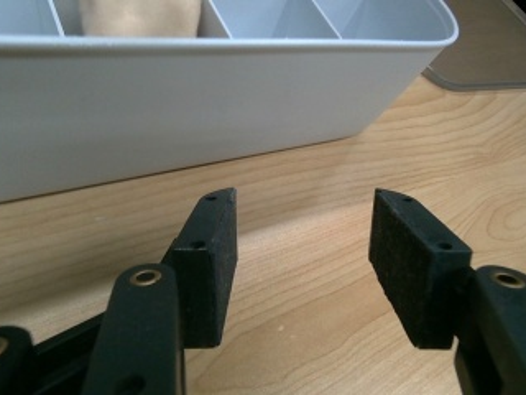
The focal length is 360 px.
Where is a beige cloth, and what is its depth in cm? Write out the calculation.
Position in the image: (147, 18)
Opposite edges: (83, 18), (198, 18)
Size in the image = 198 - 83 = 115 px
True size ≈ 4.4 cm
Distance = focal length * true size / size in the image = 360 * 4.4 / 115 = 13.8 cm
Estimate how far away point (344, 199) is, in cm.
20.1
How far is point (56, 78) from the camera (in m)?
0.091
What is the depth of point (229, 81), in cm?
12.2
